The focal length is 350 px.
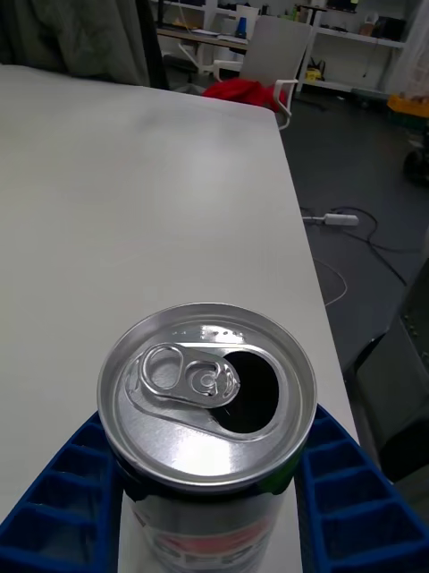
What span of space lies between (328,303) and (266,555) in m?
1.531

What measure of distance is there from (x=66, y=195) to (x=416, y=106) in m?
5.312

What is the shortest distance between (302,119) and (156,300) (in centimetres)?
441.1

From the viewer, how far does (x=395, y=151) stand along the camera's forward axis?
3.506m

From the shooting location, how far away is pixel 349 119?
4.303 m

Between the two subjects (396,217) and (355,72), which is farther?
(355,72)

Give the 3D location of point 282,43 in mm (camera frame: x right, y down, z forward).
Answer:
(444, -1564, 2224)

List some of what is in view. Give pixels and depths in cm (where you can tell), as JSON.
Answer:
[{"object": "chair", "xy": [268, 53], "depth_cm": 229.0}, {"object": "can", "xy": [207, 384]}]

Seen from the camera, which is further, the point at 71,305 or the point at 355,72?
the point at 355,72

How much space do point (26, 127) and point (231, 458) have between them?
0.557m

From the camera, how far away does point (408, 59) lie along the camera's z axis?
4.494 metres

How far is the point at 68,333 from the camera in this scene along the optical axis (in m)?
0.223

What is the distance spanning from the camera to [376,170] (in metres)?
3.030

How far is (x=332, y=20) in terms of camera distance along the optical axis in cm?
457.7

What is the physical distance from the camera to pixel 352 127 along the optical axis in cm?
401.9

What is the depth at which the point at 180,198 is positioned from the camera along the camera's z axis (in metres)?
0.387

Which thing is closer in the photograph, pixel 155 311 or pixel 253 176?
pixel 155 311

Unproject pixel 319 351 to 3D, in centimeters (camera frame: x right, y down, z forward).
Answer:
(7.3, 4.3, 24.1)
